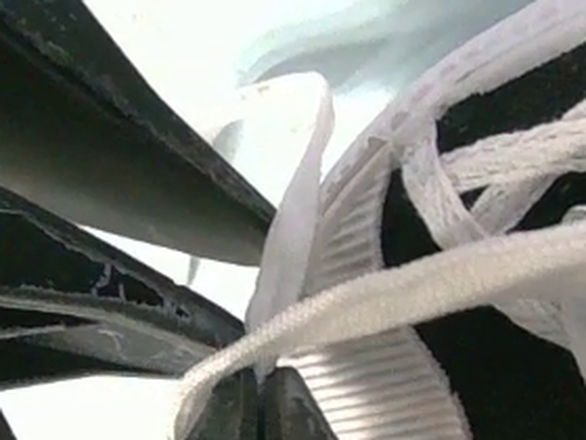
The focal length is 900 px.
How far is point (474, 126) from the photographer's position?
0.399 feet

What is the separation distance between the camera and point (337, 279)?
0.143 m

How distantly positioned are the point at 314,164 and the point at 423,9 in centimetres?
3.6

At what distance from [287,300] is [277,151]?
0.060m

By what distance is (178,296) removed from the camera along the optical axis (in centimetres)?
13.2

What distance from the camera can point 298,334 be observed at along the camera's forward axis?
0.371 feet

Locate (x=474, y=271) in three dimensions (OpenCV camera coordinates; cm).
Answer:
(1.8, 0.5, 9.1)

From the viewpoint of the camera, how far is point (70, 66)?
12.3cm

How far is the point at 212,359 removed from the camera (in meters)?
0.132

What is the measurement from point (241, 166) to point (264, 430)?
0.103 meters

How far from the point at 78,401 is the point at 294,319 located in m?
0.192

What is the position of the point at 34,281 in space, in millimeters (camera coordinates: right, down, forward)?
(-32, 8, 110)

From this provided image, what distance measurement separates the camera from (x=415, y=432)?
14.2 centimetres

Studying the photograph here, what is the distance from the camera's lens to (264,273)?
148 millimetres

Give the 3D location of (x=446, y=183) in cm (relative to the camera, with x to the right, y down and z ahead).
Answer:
(2.1, -0.5, 12.3)

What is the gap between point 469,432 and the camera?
13.5cm

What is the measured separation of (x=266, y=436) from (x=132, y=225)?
0.201ft
